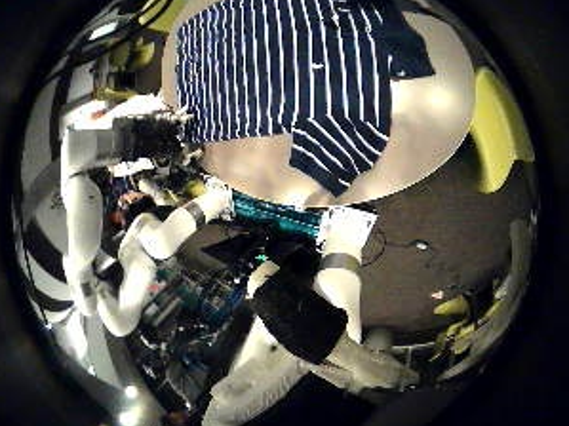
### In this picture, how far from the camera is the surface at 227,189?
0.489 m

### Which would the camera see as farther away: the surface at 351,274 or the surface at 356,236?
the surface at 356,236

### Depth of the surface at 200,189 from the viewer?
1.545 m

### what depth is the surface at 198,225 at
0.412 m

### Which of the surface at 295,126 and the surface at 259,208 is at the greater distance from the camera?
the surface at 259,208

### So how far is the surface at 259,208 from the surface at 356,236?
0.319 m

